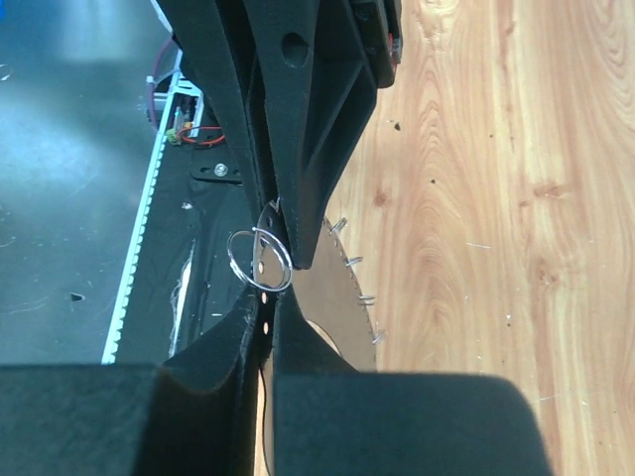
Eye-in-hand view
The spot at pixel (x=568, y=378) lies at roughly 38.4 cm from the camera.
Between the spot at pixel (x=353, y=130) and the spot at pixel (x=553, y=229), the distance is 33.5 cm.
The distance from the camera to the spot at pixel (x=174, y=229) is 42.6 cm.
